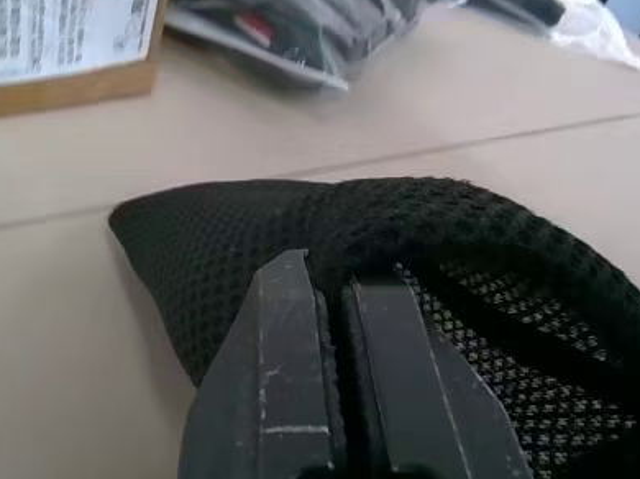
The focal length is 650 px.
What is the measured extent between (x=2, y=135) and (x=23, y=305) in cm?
8.6

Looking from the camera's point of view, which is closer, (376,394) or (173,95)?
(376,394)

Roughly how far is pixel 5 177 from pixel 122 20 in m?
0.079

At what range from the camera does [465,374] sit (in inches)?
2.76

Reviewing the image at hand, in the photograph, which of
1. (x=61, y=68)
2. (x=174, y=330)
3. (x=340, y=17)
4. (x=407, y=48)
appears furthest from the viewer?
(x=407, y=48)

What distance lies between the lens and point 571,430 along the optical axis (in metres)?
0.124

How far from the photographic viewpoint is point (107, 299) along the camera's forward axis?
0.610 ft

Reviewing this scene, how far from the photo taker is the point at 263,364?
0.068 meters

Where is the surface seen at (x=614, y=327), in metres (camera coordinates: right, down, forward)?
(0.050, 0.015, 0.116)

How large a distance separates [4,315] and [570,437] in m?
0.141

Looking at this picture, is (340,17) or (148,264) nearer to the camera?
(148,264)

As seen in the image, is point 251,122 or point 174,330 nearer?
point 174,330

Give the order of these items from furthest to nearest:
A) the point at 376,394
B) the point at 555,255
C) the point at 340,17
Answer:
the point at 340,17 > the point at 555,255 > the point at 376,394

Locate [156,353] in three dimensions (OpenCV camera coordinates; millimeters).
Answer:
(-45, 32, 177)

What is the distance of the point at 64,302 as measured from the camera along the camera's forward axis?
0.591 ft

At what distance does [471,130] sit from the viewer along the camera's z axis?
34.7 cm

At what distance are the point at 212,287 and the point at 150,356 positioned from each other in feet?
0.174

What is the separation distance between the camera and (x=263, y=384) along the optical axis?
0.217 ft

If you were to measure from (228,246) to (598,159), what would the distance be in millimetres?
293

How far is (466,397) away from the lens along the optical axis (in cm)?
6.8

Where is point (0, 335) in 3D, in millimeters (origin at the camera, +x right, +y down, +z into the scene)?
(-85, 26, 166)

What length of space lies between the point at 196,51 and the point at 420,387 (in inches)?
11.48

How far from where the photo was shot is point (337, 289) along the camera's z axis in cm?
8.3
